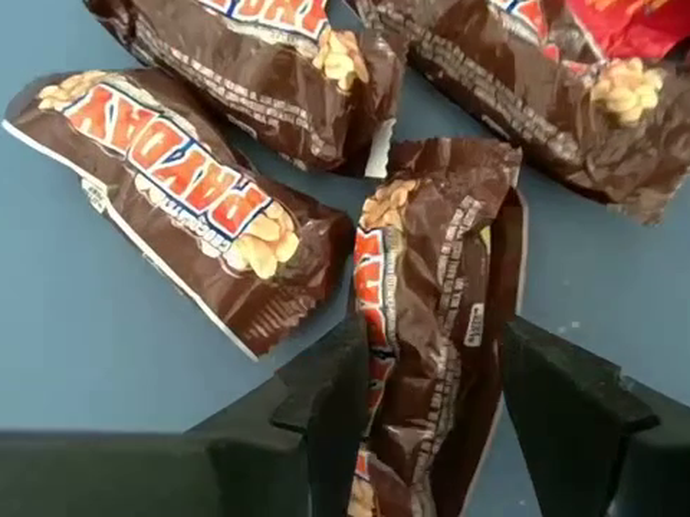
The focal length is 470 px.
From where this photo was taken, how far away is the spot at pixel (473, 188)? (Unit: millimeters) Its depth is about 98 millimeters.
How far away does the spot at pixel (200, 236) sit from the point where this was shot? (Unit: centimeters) That's 10.3 centimeters.
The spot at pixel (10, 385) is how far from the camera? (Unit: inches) I'd estimate 5.0 inches.
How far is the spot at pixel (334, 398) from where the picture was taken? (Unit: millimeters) The depth is 71 millimeters.
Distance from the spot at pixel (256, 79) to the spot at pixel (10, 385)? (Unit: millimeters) They're about 100 millimeters apart.
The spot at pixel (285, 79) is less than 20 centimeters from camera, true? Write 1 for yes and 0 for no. 1
